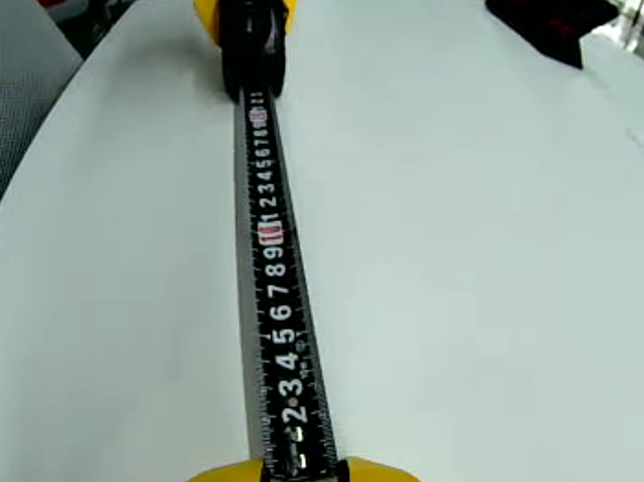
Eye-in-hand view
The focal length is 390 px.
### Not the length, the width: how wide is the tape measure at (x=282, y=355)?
Probably around 0.028 metres.

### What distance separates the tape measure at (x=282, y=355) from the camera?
Close to 0.143 metres.

